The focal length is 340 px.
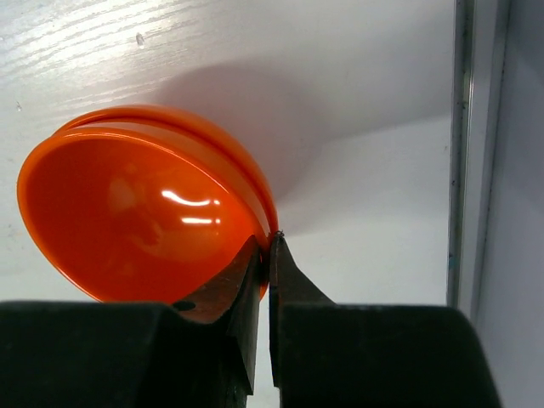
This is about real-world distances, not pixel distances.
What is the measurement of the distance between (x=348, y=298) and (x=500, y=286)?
104 millimetres

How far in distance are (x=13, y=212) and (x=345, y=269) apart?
0.235 m

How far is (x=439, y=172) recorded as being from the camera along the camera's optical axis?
18.7 cm

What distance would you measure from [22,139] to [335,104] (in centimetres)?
18.3

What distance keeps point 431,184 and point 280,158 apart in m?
0.088

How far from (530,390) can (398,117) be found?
0.704ft

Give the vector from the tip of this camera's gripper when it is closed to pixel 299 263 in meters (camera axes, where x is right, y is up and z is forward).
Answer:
(0.020, -0.025, 0.087)

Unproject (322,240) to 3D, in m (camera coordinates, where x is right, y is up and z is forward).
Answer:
(0.029, -0.025, 0.222)

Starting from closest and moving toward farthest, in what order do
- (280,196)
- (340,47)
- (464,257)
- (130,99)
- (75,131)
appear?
(75,131), (340,47), (130,99), (280,196), (464,257)

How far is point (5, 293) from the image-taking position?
28.3 centimetres

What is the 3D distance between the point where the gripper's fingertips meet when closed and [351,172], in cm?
7.3

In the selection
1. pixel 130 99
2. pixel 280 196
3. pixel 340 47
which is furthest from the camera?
pixel 280 196

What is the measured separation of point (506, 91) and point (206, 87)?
0.153m

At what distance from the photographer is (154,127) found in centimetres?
12.4

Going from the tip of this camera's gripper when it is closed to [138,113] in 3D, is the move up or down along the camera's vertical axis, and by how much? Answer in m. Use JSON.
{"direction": "up", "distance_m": 0.053}

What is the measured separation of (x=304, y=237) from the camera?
0.222 m

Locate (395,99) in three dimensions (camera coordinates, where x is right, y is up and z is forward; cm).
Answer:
(5.9, 5.2, 16.7)

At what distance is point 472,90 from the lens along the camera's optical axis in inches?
6.51

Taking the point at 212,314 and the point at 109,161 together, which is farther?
the point at 109,161

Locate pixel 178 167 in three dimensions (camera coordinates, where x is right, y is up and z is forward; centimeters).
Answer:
(-5.3, 1.8, 17.4)

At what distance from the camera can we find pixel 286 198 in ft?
0.674

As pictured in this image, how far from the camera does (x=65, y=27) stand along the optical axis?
0.159 metres

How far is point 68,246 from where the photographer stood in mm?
164

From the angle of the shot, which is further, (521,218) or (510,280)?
(510,280)

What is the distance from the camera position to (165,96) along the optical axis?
175 mm

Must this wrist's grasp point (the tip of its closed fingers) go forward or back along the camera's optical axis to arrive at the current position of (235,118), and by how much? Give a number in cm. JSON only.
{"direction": "forward", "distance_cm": 2.9}

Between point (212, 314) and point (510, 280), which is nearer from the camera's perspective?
point (212, 314)
